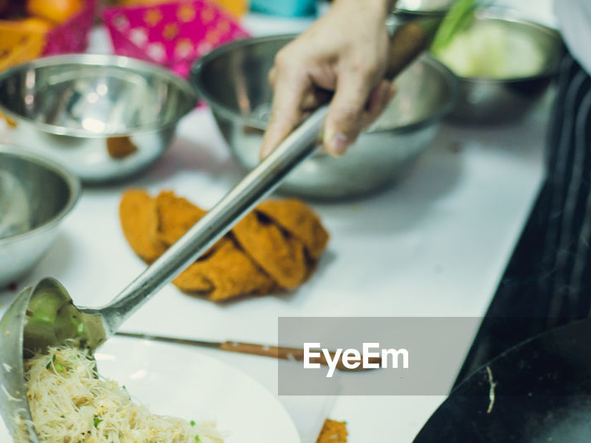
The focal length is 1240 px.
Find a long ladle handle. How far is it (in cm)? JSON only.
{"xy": [248, 193], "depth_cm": 89.9}
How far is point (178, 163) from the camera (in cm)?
121.0
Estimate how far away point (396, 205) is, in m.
1.18
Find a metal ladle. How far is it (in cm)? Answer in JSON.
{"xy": [95, 327], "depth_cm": 84.7}
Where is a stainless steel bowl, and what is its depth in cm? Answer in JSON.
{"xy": [323, 172], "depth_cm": 111.0}
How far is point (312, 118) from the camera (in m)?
0.98
